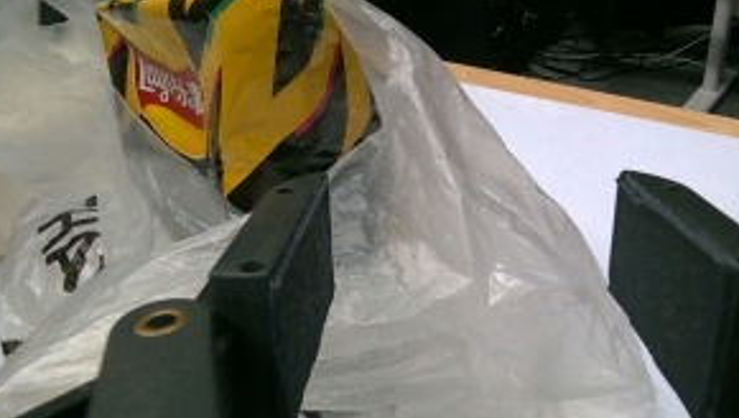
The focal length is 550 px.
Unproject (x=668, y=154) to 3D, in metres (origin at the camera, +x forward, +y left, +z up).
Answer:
(0.357, -0.204, 0.037)

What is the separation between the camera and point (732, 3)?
4.475 feet

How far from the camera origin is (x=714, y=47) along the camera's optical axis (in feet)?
4.69

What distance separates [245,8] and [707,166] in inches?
12.61

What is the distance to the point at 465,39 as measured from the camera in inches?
66.63

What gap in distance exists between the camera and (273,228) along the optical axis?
0.09m

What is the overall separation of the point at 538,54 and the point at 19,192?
1.84m

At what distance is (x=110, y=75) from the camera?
22.6 centimetres

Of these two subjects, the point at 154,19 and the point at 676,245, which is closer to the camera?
the point at 676,245

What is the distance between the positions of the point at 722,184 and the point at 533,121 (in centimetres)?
14.5

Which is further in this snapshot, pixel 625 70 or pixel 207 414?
pixel 625 70

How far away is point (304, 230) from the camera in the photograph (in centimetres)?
8.6

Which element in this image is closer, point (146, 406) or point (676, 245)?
point (146, 406)

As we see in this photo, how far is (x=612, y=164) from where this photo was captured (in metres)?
0.36

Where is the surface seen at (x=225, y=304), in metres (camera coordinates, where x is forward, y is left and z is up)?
(0.073, 0.018, -0.012)

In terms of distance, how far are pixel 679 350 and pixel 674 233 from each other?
0.02 meters

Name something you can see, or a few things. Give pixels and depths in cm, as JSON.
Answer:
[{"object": "chip bag", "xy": [217, 82], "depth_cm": 15.9}]

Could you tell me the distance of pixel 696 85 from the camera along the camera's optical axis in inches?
63.02
